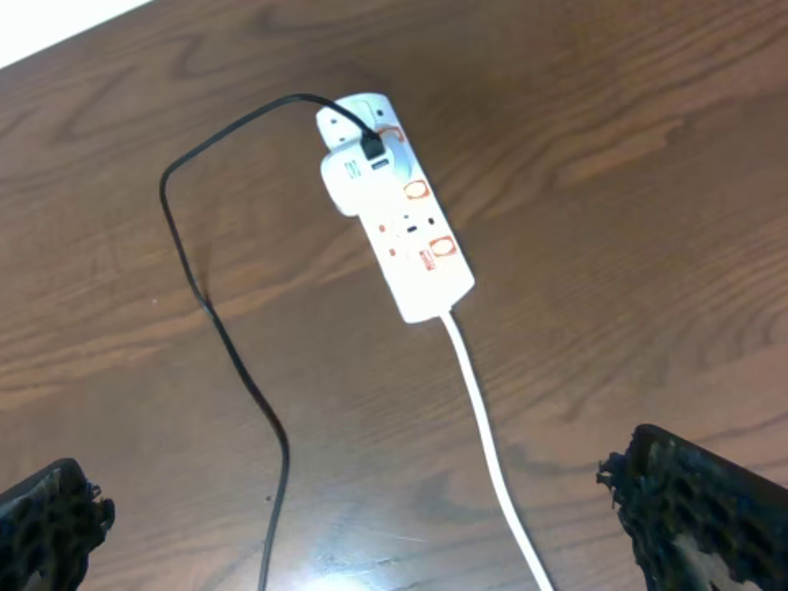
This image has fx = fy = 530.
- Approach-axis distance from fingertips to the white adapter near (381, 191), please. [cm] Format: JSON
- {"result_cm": 36}
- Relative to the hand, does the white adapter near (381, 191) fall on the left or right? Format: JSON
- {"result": "right"}
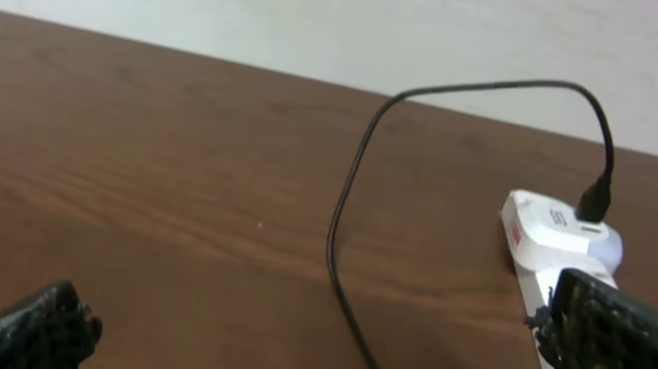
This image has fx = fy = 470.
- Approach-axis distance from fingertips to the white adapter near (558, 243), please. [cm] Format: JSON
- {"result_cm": 19}
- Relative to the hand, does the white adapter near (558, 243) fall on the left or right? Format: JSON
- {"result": "right"}
